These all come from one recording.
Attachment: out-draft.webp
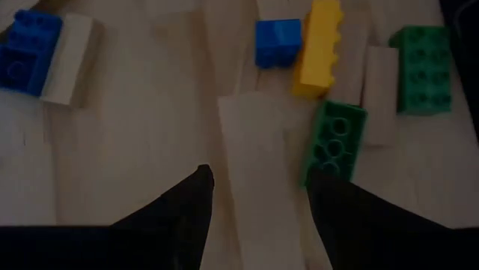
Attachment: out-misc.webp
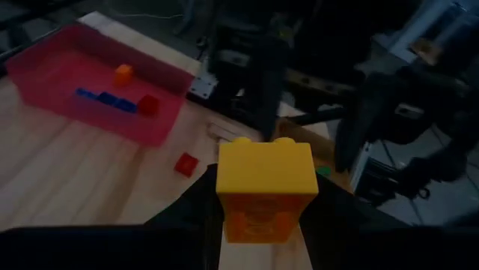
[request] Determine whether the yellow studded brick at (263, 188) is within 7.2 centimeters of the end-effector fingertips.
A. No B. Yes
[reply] B
